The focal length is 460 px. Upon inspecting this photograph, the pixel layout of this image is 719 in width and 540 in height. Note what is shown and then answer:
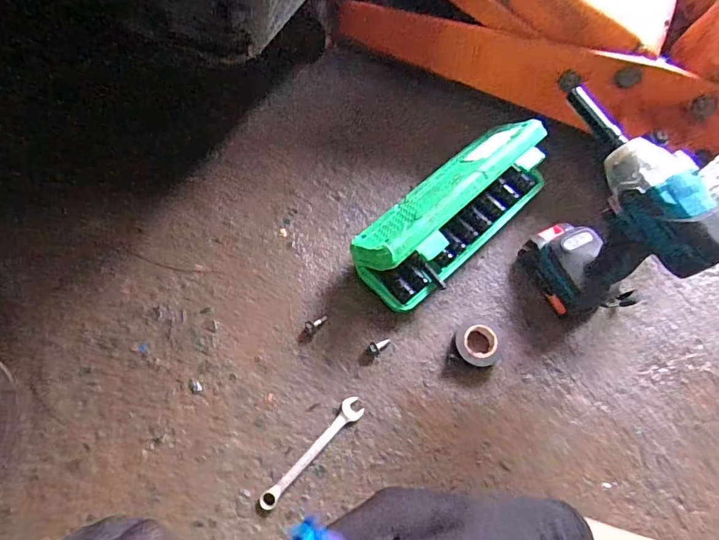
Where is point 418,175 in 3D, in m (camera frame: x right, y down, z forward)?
(0.085, -0.136, 0.664)

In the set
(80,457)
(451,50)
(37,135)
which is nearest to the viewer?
(80,457)

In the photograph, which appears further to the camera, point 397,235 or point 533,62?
point 533,62

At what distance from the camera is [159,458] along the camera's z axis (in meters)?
0.516

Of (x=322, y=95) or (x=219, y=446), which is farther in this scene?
(x=322, y=95)

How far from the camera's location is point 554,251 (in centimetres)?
55.9

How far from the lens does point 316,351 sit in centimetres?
56.4

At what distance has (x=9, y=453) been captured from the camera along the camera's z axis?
50.7 centimetres

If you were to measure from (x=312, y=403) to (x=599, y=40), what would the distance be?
0.563 m

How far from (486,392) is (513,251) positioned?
19.1cm

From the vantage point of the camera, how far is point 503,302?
0.596 meters

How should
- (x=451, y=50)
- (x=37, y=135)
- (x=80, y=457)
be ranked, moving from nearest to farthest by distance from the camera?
(x=80, y=457)
(x=37, y=135)
(x=451, y=50)

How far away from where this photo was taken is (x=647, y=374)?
1.870 feet

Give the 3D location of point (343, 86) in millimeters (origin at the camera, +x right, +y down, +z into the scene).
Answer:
(-24, -287, 724)

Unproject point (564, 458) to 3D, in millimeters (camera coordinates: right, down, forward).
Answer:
(234, 215, 528)

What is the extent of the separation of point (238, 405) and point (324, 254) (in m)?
0.215

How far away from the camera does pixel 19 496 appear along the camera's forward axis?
1.631 feet

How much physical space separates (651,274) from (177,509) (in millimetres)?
644

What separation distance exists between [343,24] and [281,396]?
21.85 inches

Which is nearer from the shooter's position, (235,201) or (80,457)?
(80,457)

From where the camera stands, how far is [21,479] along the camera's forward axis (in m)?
0.502

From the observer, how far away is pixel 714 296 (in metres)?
0.610

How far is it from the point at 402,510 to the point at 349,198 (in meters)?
0.468
